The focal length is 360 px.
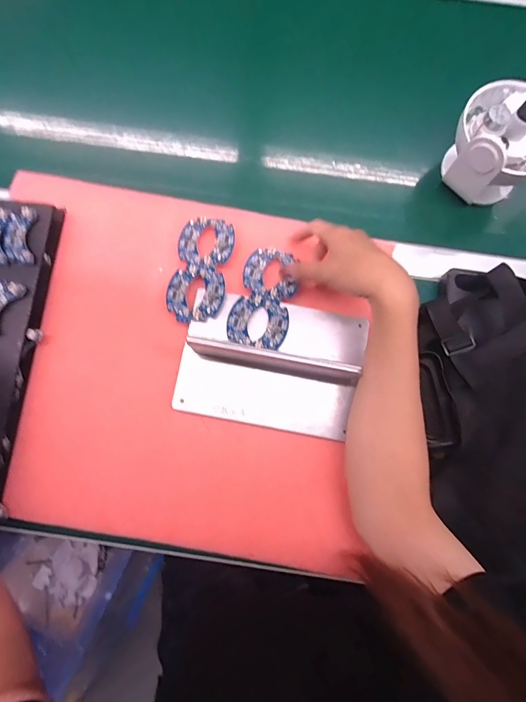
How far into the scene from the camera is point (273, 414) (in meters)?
0.40

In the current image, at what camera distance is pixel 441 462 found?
1.274ft

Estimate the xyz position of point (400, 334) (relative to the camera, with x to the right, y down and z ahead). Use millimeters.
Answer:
(122, -15, 324)

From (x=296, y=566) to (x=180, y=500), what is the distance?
0.14 m

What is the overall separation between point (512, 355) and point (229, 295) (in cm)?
30.6

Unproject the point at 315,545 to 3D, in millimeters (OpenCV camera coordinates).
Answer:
(55, 204, 382)

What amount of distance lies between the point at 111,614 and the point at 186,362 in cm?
67.5

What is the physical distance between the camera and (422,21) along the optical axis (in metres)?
0.67

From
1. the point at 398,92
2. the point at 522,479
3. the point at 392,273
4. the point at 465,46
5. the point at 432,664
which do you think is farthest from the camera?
the point at 398,92

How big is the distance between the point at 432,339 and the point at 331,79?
808 millimetres

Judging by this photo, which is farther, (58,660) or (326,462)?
(58,660)

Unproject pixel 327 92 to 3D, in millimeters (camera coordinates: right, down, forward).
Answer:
(165, -656, 926)

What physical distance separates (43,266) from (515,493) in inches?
22.19

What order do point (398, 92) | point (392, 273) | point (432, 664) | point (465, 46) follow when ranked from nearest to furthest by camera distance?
point (432, 664) → point (392, 273) → point (465, 46) → point (398, 92)

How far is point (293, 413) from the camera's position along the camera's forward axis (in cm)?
39.9

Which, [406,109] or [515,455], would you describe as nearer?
[515,455]

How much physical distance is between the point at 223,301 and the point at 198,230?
9.5 cm

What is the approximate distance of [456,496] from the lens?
1.277 ft

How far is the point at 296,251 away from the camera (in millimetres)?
433

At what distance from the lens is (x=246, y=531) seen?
392 mm

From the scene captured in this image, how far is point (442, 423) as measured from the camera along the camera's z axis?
39.2cm

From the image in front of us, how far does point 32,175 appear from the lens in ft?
1.50
